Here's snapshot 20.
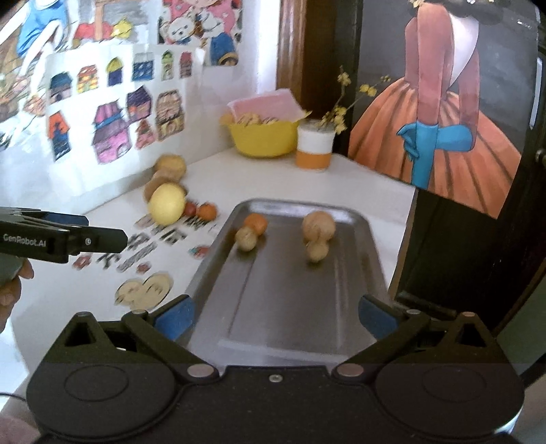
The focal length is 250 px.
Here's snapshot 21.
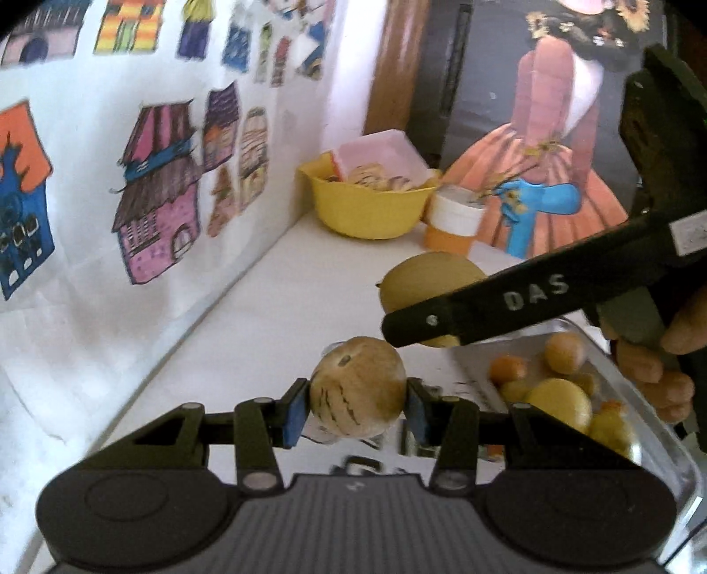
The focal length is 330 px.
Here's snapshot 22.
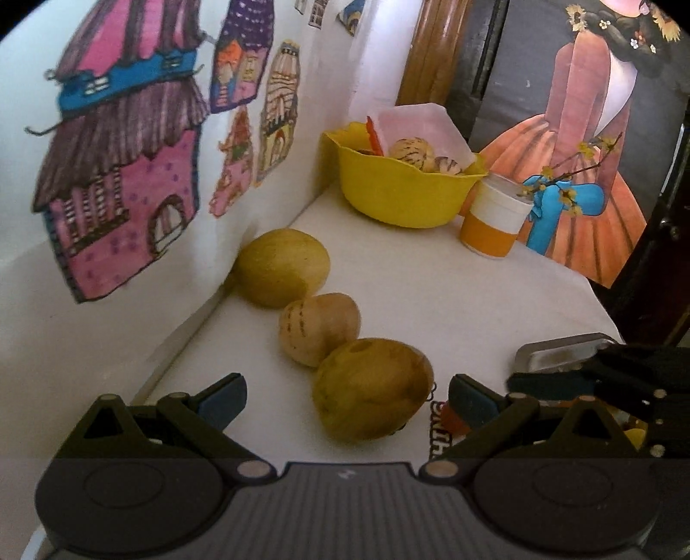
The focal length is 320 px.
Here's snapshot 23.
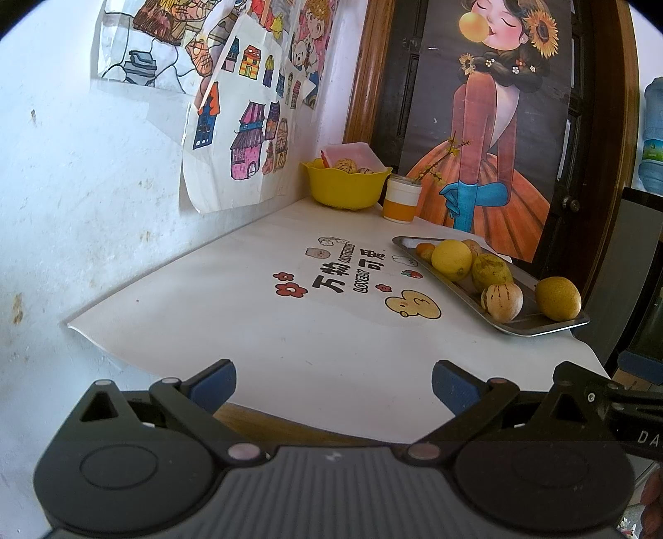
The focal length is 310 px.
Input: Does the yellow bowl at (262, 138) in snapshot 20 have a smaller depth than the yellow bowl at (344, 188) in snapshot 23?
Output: Yes
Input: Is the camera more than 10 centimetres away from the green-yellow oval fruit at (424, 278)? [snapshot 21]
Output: Yes
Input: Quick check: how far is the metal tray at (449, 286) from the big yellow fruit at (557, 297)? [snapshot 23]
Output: 14.3 centimetres
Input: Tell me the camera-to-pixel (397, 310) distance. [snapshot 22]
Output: 26.5 centimetres
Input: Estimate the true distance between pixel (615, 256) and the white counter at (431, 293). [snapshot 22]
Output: 79.3 centimetres
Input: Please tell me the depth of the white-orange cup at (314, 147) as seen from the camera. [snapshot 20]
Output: 51.8 centimetres
